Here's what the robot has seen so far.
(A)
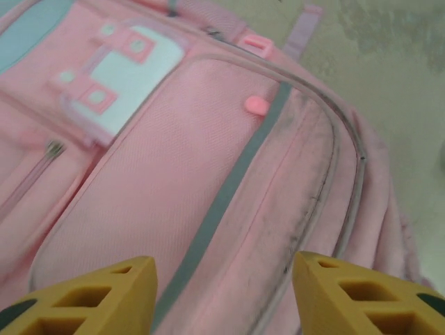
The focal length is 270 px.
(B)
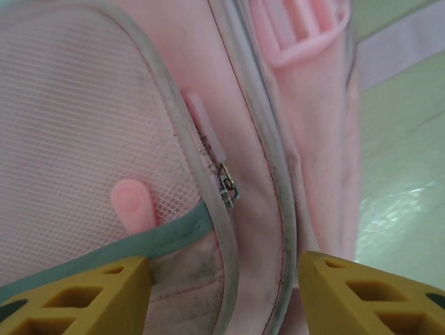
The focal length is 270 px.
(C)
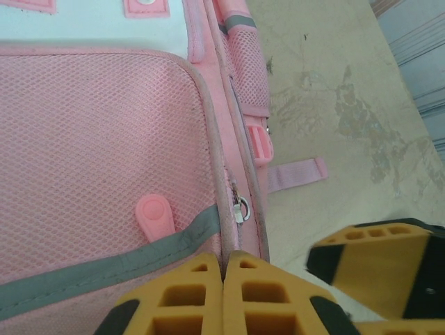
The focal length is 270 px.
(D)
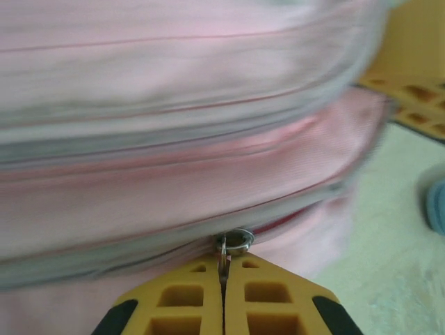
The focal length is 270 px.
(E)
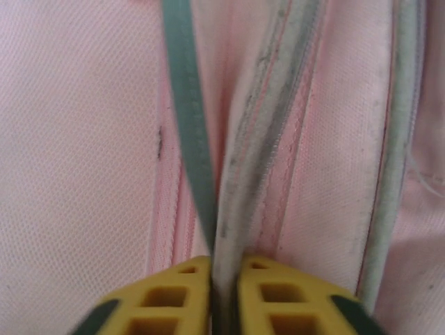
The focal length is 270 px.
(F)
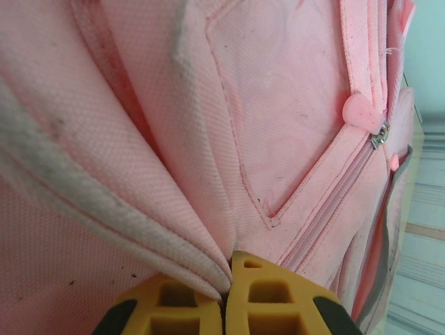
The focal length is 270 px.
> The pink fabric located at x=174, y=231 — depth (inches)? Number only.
2.6
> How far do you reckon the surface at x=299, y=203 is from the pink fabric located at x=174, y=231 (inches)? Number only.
4.3
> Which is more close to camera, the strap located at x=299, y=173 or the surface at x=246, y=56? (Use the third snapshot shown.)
surface at x=246, y=56
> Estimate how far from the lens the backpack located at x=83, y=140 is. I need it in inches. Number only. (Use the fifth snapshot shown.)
4.0
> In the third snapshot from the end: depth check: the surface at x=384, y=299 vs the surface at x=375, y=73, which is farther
surface at x=384, y=299
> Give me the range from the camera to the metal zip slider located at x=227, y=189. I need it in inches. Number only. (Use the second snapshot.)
3.7
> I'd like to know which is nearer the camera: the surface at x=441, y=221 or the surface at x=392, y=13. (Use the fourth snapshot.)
surface at x=392, y=13
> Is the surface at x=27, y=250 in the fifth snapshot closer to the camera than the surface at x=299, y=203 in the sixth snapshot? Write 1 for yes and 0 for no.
1
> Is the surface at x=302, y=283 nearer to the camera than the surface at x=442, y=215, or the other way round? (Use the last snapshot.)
surface at x=302, y=283
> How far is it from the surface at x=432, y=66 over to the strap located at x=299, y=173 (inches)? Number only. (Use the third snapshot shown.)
15.8
